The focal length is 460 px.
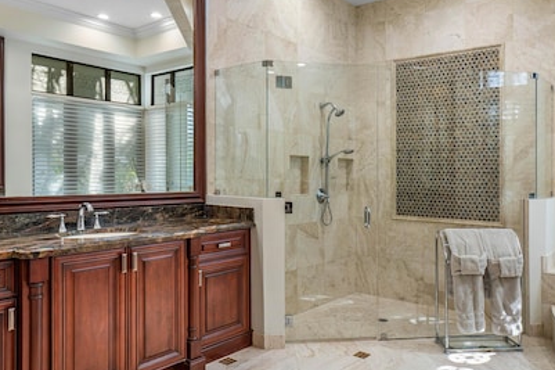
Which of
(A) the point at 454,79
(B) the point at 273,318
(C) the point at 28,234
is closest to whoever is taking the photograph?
(C) the point at 28,234

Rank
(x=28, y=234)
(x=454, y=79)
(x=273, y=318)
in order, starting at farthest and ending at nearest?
(x=454, y=79) → (x=273, y=318) → (x=28, y=234)

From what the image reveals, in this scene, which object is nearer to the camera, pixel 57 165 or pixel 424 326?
pixel 57 165

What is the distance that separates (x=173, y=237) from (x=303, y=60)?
2.18 m

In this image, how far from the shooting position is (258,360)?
2.95 metres

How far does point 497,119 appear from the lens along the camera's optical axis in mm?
3525

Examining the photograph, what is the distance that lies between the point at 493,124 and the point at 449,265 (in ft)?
4.26

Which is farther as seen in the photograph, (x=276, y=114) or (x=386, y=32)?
(x=386, y=32)

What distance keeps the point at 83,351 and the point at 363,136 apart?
2481 millimetres

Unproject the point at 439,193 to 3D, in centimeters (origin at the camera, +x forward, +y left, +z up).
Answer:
(385, -142, -7)

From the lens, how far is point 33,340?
6.95ft

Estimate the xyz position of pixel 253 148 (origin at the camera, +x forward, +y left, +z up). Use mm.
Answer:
(3373, 159, 262)

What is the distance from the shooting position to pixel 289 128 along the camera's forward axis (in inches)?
136

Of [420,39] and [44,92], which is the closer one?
[44,92]

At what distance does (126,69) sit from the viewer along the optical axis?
302 centimetres

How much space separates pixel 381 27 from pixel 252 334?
316 centimetres

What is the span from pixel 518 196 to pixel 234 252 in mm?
2213

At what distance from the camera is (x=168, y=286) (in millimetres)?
2661

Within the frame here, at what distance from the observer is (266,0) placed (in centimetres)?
374

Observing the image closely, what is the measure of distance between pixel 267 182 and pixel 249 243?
17.7 inches

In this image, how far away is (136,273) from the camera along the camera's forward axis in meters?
2.49

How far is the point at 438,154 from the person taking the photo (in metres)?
3.84

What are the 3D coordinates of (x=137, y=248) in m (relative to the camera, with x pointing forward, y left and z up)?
(2.50, 0.72, -0.33)
